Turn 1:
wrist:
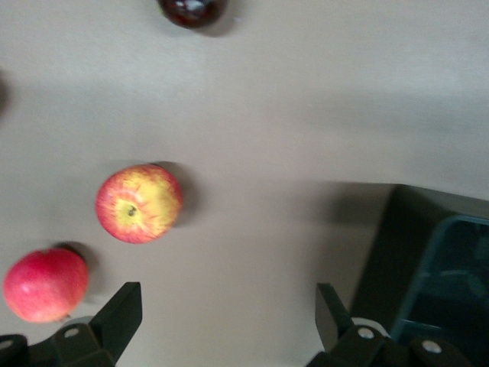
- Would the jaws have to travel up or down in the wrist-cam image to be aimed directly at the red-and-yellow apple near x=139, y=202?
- up
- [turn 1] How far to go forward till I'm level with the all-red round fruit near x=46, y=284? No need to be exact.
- 13 cm
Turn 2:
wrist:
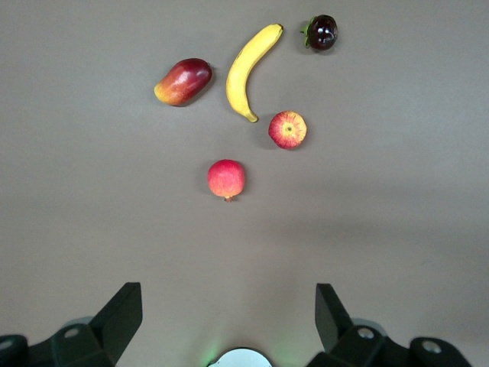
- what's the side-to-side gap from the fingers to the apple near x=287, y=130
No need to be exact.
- 9 cm right
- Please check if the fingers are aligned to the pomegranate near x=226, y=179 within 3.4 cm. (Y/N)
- N
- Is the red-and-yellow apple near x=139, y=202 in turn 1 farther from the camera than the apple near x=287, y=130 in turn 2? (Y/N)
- N
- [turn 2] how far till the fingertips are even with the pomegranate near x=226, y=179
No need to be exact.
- 42 cm
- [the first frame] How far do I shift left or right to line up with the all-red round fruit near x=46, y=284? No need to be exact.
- 19 cm left
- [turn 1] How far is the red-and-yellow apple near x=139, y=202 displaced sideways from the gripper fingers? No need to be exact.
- 8 cm left
